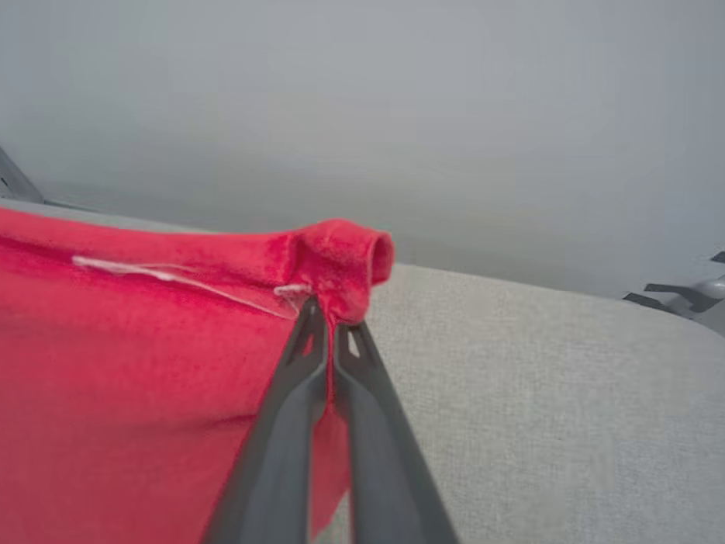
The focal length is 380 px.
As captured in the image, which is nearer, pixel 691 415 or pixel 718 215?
pixel 691 415

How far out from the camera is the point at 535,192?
485 millimetres

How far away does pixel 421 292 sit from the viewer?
1.169 ft

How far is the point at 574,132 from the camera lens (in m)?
0.41

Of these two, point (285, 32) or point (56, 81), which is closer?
point (285, 32)

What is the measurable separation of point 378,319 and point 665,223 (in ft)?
1.33

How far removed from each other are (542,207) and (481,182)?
87 millimetres

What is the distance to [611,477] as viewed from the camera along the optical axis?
0.28 meters

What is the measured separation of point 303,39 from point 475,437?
1.247 feet

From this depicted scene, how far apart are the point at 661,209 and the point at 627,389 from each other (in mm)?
266

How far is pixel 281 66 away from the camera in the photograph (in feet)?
1.27

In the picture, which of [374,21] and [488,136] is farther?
[488,136]

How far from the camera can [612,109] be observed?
387 mm

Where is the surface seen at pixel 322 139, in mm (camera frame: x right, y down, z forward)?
(-49, -161, 457)

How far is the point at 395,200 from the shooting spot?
52.3cm

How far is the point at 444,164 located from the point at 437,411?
11.60 inches

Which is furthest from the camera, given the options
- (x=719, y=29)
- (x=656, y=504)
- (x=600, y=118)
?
(x=600, y=118)

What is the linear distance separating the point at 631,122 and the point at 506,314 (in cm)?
23.3

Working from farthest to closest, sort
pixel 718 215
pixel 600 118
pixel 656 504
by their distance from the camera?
1. pixel 718 215
2. pixel 600 118
3. pixel 656 504

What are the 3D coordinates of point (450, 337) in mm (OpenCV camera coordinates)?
(72, 55, 328)

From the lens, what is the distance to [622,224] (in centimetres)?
50.7

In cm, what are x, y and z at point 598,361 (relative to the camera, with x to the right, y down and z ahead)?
(19.5, 7.4, 33.8)

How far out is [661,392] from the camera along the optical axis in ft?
1.09
